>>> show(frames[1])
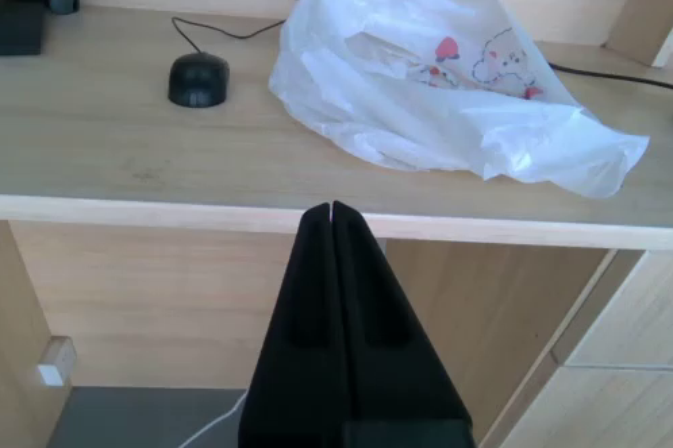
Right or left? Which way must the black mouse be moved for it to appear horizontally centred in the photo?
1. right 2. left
1
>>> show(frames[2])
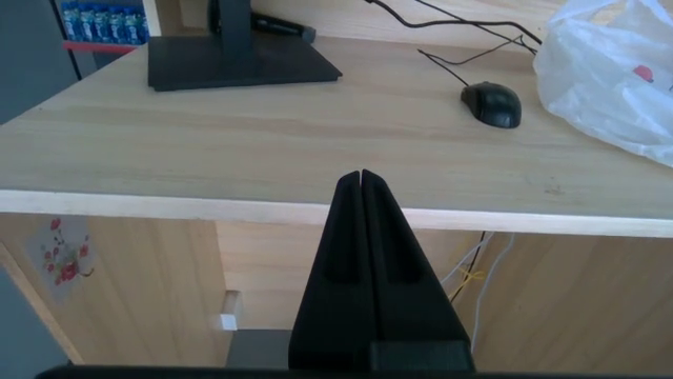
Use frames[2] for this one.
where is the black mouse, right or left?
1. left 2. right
2
